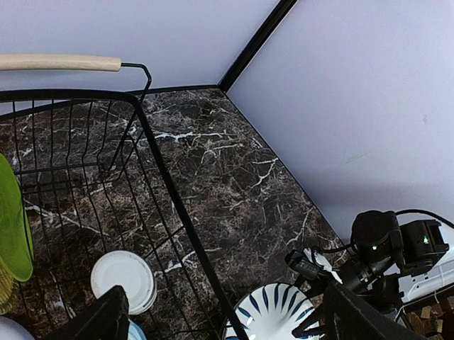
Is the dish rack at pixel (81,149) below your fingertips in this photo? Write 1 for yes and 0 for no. 0
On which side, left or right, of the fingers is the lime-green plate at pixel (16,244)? left
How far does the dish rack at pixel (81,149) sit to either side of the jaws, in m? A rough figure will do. left 0.25
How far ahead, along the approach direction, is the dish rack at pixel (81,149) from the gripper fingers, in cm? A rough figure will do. 30
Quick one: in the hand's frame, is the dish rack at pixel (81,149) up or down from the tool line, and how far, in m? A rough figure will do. down 0.03
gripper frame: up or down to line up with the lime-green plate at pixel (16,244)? down
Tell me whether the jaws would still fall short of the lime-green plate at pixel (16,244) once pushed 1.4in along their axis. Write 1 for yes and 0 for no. 1
